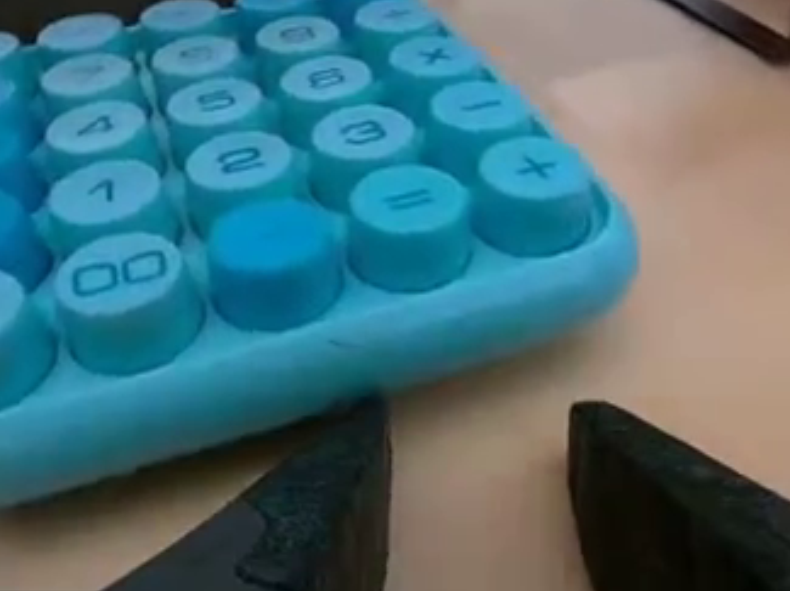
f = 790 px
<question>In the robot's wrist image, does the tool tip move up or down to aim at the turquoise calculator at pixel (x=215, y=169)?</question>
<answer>up</answer>
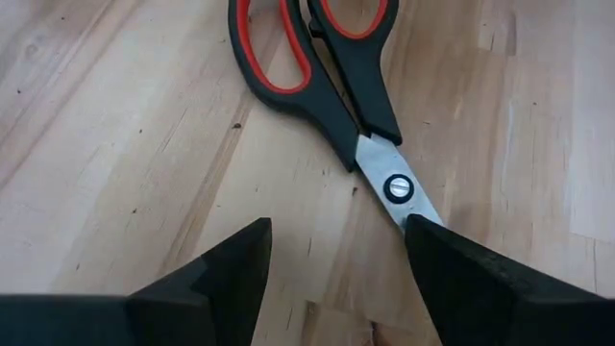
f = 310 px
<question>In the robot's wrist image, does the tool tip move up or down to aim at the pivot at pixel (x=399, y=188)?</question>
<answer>up</answer>
